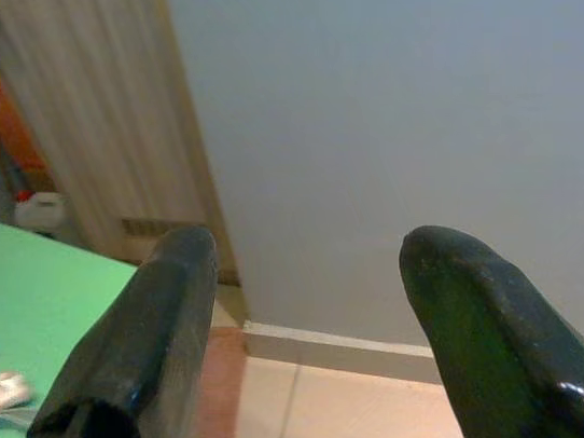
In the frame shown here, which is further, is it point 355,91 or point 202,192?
point 202,192

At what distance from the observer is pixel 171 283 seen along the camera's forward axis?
7.1 cm

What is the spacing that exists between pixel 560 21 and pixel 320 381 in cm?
75.3

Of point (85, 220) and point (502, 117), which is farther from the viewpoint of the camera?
point (85, 220)

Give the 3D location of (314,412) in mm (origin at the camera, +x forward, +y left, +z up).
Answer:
(883, -43, -386)

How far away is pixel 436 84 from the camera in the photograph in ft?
1.78

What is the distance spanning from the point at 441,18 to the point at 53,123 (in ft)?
2.58

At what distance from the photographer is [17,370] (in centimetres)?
37.4

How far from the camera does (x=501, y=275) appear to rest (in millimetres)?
72

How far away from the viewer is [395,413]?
0.86m

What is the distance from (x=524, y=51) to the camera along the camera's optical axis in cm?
49.8

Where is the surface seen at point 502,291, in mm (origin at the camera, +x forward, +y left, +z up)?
(69, -33, -11)

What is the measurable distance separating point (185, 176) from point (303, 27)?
463 millimetres

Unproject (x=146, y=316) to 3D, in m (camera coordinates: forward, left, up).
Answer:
(0.064, 0.021, -0.014)

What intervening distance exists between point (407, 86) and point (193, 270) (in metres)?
0.54

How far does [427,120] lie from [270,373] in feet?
2.08

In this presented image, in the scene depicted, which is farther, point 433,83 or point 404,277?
point 433,83

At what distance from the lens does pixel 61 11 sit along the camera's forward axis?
2.477 ft

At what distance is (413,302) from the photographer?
101mm

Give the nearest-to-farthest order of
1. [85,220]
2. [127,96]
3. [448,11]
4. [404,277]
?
1. [404,277]
2. [448,11]
3. [127,96]
4. [85,220]

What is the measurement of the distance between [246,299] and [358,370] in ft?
0.91

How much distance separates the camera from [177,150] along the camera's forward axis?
87.5 cm

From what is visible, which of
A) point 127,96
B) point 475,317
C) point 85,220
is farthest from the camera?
point 85,220
